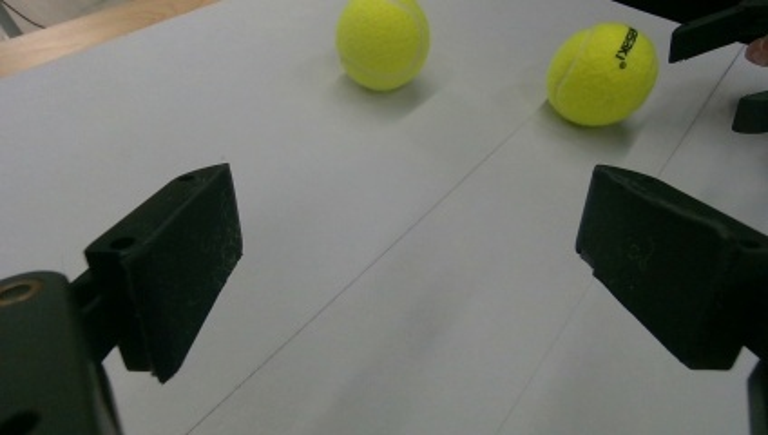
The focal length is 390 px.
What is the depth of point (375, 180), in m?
0.24
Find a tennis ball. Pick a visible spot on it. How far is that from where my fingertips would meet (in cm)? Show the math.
Where the fingertips would meet: pixel (401, 200), depth ≈ 10.8 cm
Tennis ball: pixel (604, 67), depth ≈ 24.0 cm
Forward = object depth − fingertip depth = 24.0 − 10.8 = 13.2 cm
Right of the fingertips ≈ 13.1 cm
Down from the fingertips ≈ -8.8 cm
Distance = √(forward² + right² + down²) = √(13.2² + 13.1² + (-8.8)²) = 20.6 cm
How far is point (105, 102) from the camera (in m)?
0.27
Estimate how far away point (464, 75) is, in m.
0.32
